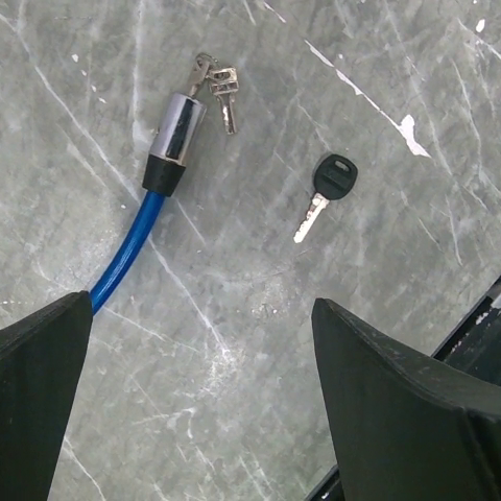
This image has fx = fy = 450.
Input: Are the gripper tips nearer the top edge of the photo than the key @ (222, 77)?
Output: No.
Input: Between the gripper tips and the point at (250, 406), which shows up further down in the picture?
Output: In the picture, the point at (250, 406) appears further down.
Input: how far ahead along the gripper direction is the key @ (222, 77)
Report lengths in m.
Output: The forward offset of the key @ (222, 77) from the gripper's fingertips along the gripper's axis is 0.186 m.
